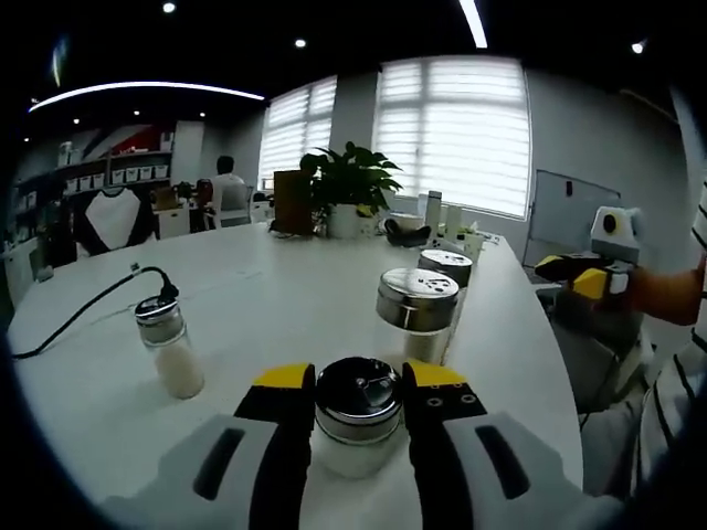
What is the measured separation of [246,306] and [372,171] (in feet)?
2.071

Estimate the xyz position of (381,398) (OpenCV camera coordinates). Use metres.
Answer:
(0.009, 0.061, 0.092)

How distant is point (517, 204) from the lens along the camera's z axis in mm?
1757

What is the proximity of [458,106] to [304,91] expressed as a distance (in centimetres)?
242.5

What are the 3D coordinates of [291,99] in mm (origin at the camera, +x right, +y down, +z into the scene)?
(-1158, -2675, 3027)

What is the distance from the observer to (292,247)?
0.672 m

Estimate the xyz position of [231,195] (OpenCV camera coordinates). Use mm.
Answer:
(-1395, -710, 2149)

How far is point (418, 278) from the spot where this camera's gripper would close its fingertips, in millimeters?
62

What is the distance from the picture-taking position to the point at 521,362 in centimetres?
22.3

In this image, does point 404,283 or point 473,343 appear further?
point 473,343

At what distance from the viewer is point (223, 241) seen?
0.703 metres

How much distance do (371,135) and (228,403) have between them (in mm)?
2728

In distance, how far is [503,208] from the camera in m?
1.840

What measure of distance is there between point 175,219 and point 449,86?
10.698 feet

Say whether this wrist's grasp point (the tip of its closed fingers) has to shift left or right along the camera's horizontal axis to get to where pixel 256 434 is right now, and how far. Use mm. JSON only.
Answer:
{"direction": "left", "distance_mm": 27}

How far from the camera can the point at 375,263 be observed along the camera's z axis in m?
0.588

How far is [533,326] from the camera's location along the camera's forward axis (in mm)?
307

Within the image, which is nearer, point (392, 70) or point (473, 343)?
point (473, 343)

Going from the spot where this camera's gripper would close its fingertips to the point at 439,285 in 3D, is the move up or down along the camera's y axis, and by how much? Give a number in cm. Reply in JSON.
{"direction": "up", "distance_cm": 3.6}

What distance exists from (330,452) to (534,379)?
0.769 feet

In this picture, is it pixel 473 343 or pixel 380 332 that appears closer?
pixel 380 332

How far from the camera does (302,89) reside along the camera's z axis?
2.872 m

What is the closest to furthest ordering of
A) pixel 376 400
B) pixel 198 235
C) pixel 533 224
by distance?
pixel 376 400 → pixel 198 235 → pixel 533 224

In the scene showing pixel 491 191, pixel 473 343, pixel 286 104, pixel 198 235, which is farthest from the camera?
pixel 286 104

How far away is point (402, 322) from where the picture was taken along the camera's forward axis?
0.131 meters

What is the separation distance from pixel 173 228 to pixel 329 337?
264.3cm

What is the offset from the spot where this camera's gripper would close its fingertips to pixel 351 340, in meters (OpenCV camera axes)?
(-0.009, 0.046, 0.148)
